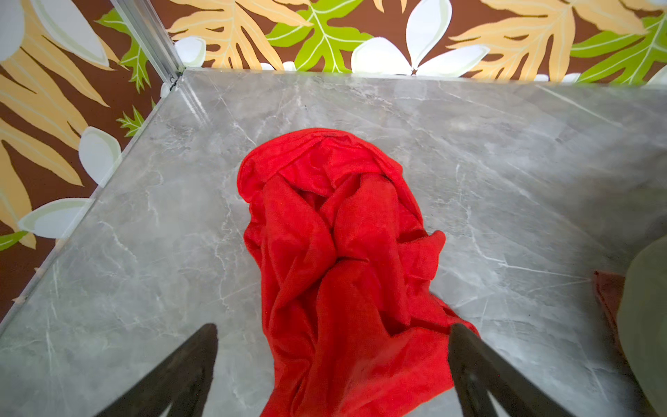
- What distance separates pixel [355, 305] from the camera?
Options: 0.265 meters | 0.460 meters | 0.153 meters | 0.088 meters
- 0.153 meters
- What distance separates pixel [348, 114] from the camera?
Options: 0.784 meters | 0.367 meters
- 0.367 meters
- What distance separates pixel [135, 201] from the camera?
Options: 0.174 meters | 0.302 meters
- 0.302 meters
